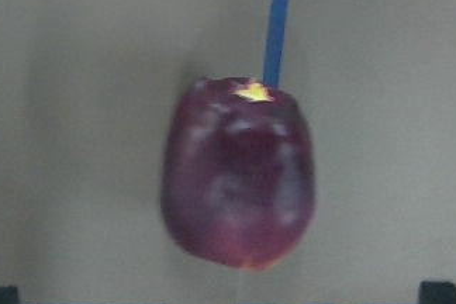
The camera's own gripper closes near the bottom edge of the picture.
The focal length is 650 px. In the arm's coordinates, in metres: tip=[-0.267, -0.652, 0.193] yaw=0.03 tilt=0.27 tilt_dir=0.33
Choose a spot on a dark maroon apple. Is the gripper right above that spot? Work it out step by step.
Dark maroon apple: at (237, 189)
Going straight down, the gripper lands at: (103, 166)
Error right in the picture ≈ 0.053 m
Error up in the picture ≈ -0.006 m
Picture right, in the arm's axes = (cos(yaw), sin(yaw)) = (cos(0.03), sin(0.03)) = (1.000, 0.030)
Picture up, in the arm's axes = (-sin(yaw), cos(yaw)) = (-0.030, 1.000)
Move = error right × picture right + error up × picture up = 0.053 × (1.000, 0.030) + (-0.006) × (-0.030, 1.000) = (0.053, -0.004) m
Goal = tip + move = (-0.267, -0.652) + (0.053, -0.004) = (-0.214, -0.656) m
Length of the move = √(0.053² + (-0.004)²) = 0.053 m
Lined up (within 0.02 m)? 0.053 ≥ 0.02, so no
